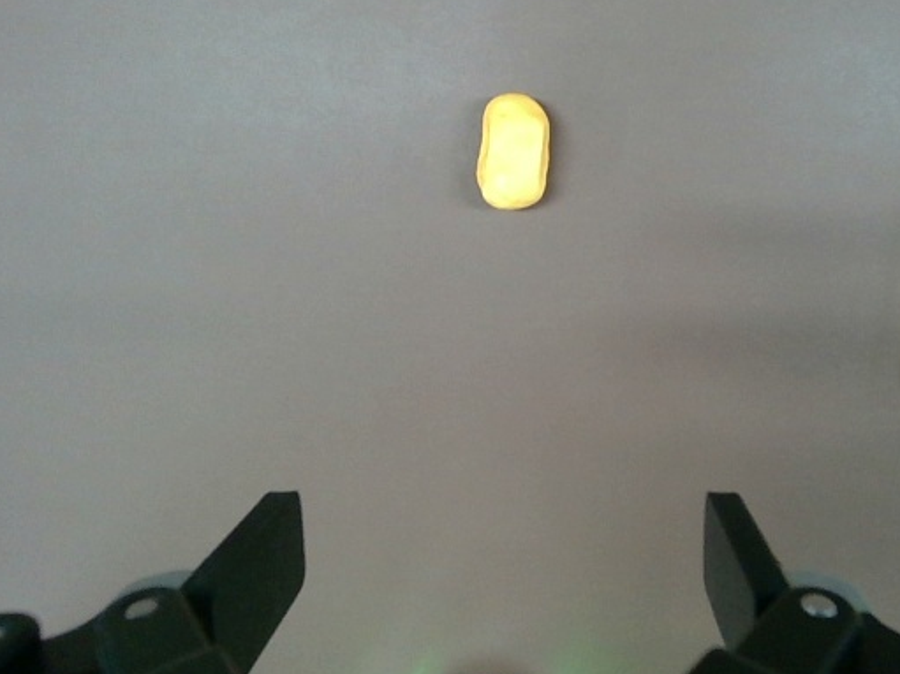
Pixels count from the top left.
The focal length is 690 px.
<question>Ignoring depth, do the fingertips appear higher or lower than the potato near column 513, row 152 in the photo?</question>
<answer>lower</answer>
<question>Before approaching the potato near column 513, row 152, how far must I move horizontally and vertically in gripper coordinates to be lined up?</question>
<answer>17 millimetres to the left, 129 millimetres up</answer>
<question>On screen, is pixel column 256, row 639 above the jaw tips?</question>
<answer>no</answer>
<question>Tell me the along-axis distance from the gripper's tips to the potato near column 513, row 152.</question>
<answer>383 millimetres</answer>
